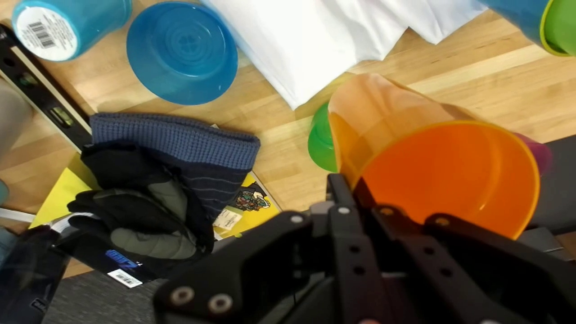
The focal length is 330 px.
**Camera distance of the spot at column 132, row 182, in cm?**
Its depth is about 46.0 centimetres.

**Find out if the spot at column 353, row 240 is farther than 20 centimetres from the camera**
no

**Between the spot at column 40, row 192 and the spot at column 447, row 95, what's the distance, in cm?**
About 64.9 centimetres apart.

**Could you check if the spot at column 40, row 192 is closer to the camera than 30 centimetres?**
no

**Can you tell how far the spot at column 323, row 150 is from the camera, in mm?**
It's 499 millimetres away.

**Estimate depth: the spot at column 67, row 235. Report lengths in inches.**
Somewhere near 21.1 inches.

